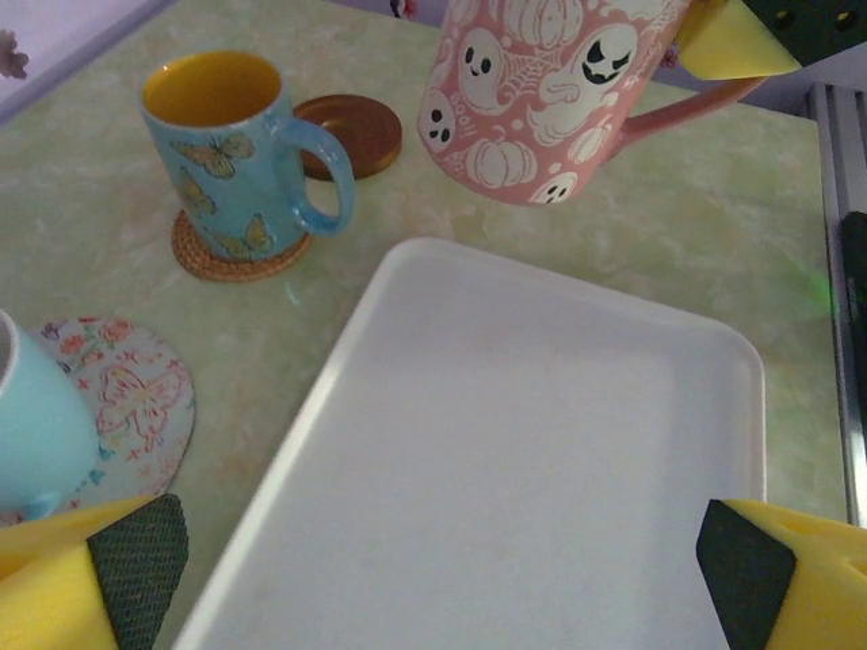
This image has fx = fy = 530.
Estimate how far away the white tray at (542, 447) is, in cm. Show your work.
Physical size ≈ 28.8 cm
Edges: (282, 444), (764, 444)
Size in the image = 764 − 282 = 482 px
Distance = focal length × physical size ÷ size in the image = 530 × 28.8 ÷ 482 = 31.7 cm
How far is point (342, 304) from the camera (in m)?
0.379
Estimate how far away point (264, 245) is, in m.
0.372
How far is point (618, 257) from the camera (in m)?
0.416
